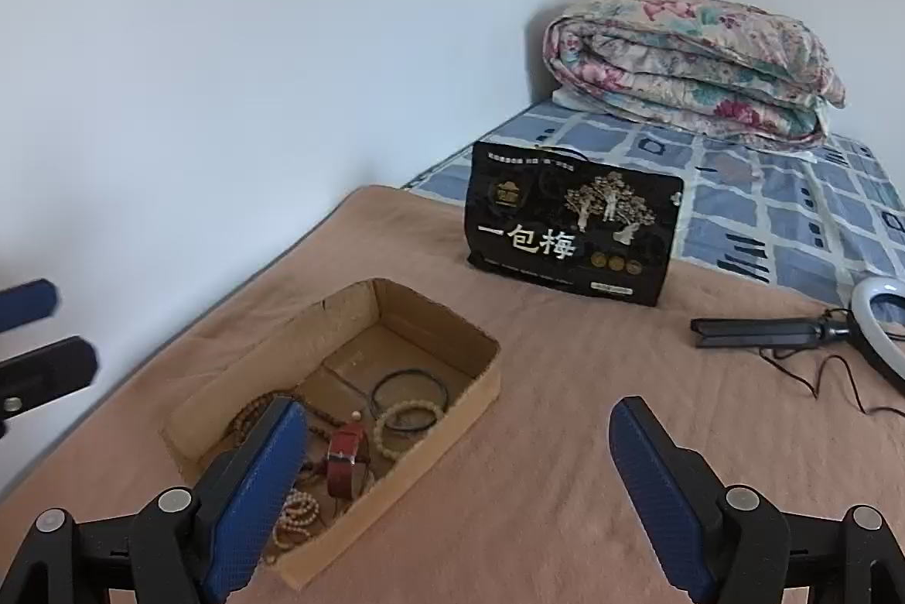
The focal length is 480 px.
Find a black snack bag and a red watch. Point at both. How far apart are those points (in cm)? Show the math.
Black snack bag: at (572, 233), depth ≈ 51.1 cm
Red watch: at (344, 458), depth ≈ 31.0 cm
Offset in the image plane ≈ 26.9 cm
Depth offset = 51.1 - 31.0 = 20.1 cm
Total distance = √(offset in the image plane² + depth offset²) = √(26.9² + 20.1²) = 33.6 cm
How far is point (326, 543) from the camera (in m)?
0.274
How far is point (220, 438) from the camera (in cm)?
37.4
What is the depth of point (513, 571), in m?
0.289
